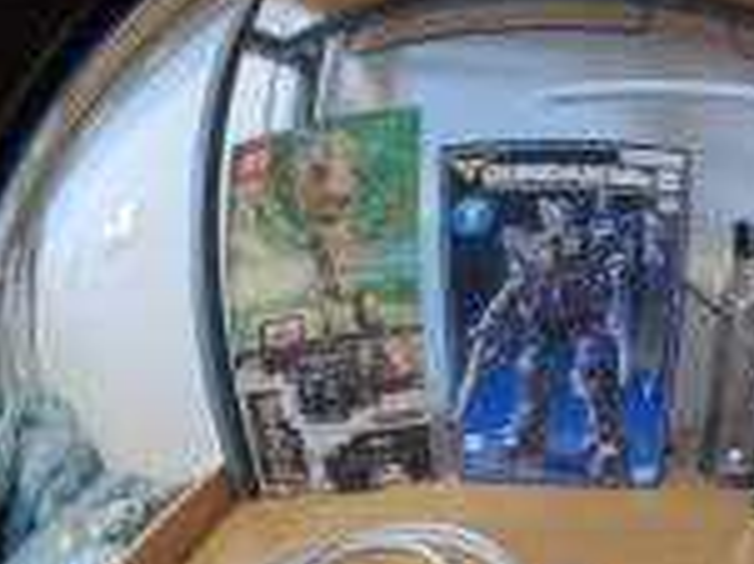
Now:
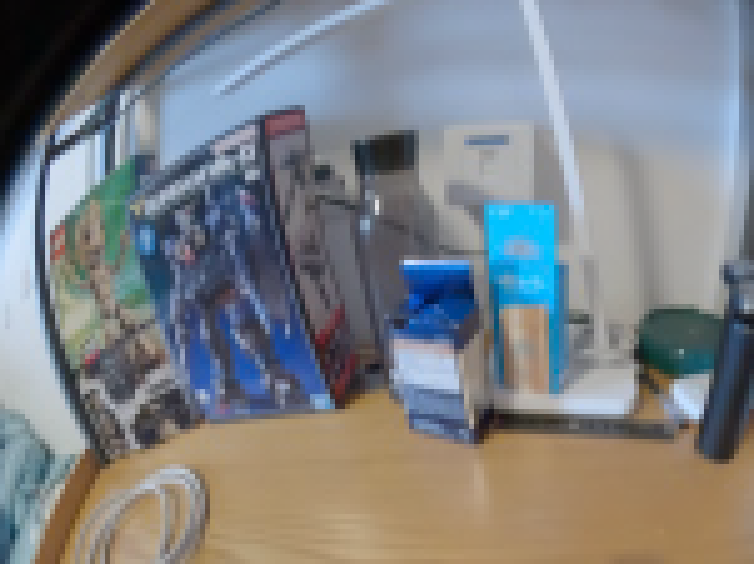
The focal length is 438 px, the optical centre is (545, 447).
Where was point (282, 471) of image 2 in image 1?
[628, 541]
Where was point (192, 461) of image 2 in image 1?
[463, 520]
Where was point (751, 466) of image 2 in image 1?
out of view
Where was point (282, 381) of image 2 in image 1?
[610, 444]
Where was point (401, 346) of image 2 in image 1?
out of view
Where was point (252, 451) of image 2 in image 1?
[563, 518]
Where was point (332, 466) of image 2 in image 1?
[692, 538]
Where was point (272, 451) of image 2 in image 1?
[596, 520]
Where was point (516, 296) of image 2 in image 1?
out of view
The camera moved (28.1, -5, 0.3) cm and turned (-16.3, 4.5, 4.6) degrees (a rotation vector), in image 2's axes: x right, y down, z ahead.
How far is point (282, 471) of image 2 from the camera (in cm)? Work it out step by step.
Match in image 1: (628, 541)
Lens distortion: too large to triangulate
Depth by eye ≈ 34.7 cm
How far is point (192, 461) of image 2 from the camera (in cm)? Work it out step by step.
Match in image 1: (463, 520)
Lens distortion: too large to triangulate
Depth by eye ≈ 35.8 cm
